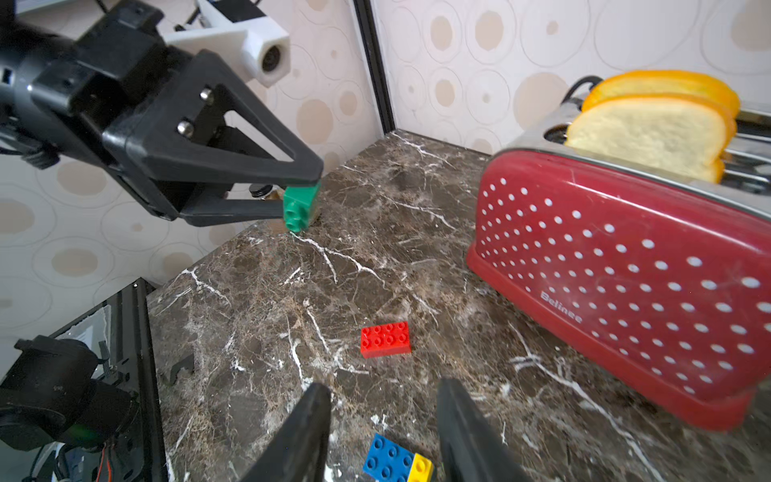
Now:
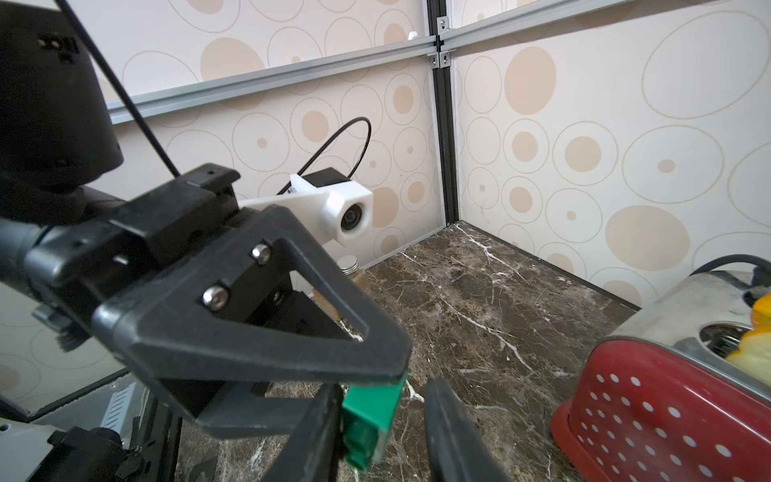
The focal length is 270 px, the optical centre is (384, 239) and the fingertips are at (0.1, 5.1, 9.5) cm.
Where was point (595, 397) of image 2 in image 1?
[485, 212]
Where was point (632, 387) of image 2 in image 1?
[502, 187]
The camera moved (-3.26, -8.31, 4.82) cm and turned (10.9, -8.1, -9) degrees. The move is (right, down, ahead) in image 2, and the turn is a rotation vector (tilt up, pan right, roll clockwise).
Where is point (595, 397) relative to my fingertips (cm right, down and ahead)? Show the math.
In image 1: (485, 212)
Lens distortion: small, but non-square pixels can throw off triangulation
Depth ≈ 24.4 cm
Right of the camera ≈ 19.1 cm
Down from the camera ≈ 13.4 cm
Offset = (right, down, depth) - fingertips = (19.1, 13.4, 24.4) - (0.1, 5.1, 9.5) = (19.0, 8.3, 14.9) cm
Between the fingers? no
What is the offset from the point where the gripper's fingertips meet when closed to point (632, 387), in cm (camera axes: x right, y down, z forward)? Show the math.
In image 1: (502, 187)
Lens distortion: small, but non-square pixels can throw off triangulation
Depth ≈ 20.9 cm
Right of the camera ≈ 19.2 cm
Down from the camera ≈ 10.7 cm
Offset = (right, down, depth) - fingertips = (19.2, 10.7, 20.9) - (0.1, 5.1, 9.5) = (19.1, 5.6, 11.4) cm
Between the fingers? no
